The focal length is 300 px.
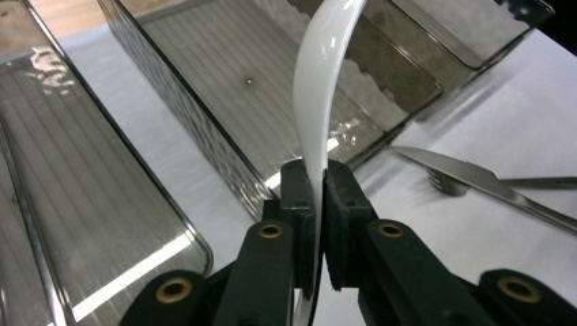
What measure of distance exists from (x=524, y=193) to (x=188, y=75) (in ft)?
1.097

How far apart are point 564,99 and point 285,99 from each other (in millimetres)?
339

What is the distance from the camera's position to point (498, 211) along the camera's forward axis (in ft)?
0.862

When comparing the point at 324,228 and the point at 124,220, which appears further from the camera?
the point at 124,220

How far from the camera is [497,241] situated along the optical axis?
0.249 metres

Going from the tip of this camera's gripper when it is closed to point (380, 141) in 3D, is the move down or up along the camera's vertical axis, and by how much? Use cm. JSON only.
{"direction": "up", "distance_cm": 1.9}

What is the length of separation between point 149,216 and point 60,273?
0.061m

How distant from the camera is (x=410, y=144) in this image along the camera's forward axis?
280mm

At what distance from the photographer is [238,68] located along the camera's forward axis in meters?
0.287

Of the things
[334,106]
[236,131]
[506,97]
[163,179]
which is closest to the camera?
[163,179]

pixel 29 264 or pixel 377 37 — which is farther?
pixel 377 37

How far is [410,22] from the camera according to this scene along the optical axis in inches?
9.58

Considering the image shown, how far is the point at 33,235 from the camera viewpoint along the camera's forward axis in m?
0.192

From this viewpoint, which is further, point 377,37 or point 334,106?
point 334,106

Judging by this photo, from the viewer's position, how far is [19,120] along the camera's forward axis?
22.7cm

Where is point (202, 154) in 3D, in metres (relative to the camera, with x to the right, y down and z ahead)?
(-0.069, -0.007, 0.239)

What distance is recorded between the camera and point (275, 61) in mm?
298

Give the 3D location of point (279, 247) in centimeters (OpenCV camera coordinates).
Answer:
(-0.2, 1.9, 6.5)

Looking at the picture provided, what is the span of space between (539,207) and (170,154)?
0.329m

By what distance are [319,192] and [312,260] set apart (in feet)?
0.074

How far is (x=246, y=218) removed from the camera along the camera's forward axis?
0.223 m

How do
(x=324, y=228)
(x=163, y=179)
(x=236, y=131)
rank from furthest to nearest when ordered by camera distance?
1. (x=236, y=131)
2. (x=163, y=179)
3. (x=324, y=228)

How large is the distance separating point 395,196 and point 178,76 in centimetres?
19.3

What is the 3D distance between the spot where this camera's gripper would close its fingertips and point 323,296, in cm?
13.0

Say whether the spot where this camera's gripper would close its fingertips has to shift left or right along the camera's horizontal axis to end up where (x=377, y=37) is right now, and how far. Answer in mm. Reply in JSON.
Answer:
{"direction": "right", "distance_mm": 61}

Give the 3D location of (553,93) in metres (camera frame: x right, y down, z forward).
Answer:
(0.319, -0.084, 0.350)

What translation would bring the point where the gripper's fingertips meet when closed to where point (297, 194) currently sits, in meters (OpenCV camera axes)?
(-0.008, 0.003, -0.027)
